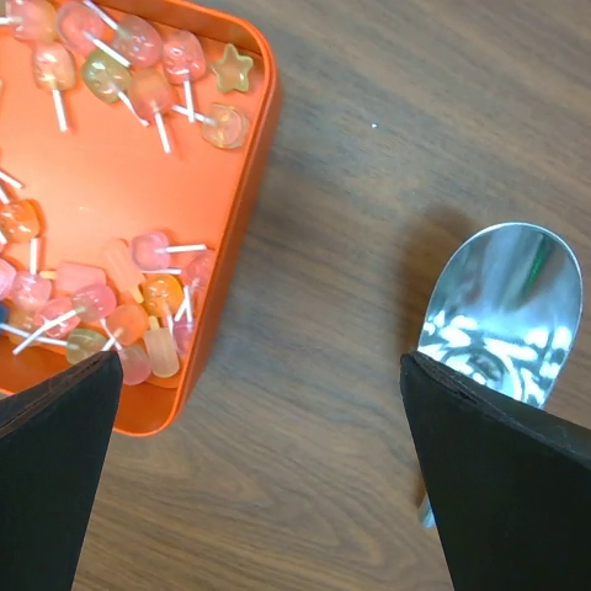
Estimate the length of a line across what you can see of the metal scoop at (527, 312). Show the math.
True size ≈ 7.2 cm
Edges: (441, 274), (576, 334)
Size in pixels = √((576 − 441)² + (334 − 274)²) = 148 px
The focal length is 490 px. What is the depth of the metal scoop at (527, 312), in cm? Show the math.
Depth = focal length × true size / size in pixels = 490 × 7.2 / 148 = 23.8 cm
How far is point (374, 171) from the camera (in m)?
0.239
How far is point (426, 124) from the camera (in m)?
0.232
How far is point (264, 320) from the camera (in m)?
0.264
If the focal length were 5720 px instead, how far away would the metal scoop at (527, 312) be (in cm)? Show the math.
Depth = focal length × true size / size in pixels = 5720 × 7.2 / 148 = 278.3 cm
